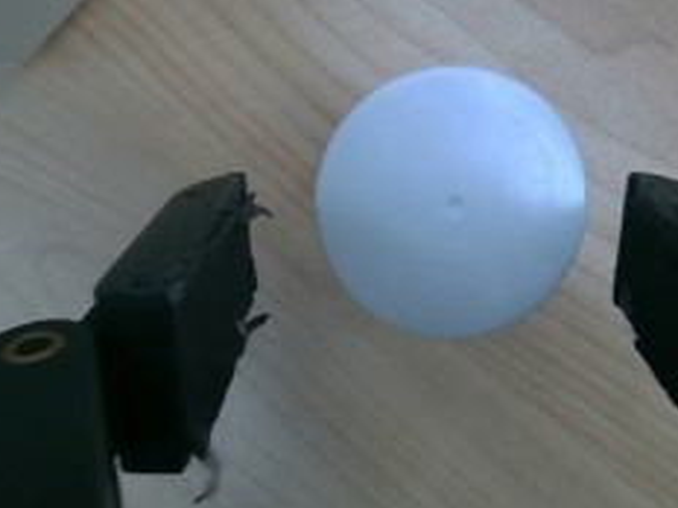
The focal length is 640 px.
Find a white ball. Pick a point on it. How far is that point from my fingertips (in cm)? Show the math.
Where the fingertips would meet: at (435, 220), depth ≈ 11.2 cm
White ball: at (451, 208), depth ≈ 9.0 cm
Ahead = object depth - fingertip depth = 9.0 - 11.2 = -2.2 cm
Right of the fingertips ≈ 0.1 cm
Down from the fingertips ≈ -0.3 cm
Total distance = √(ahead² + right² + down²) = √((-2.2)² + 0.1² + (-0.3)²) = 2.2 cm
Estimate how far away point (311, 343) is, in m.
0.14
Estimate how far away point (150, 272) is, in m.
0.07
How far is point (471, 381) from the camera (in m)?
0.15
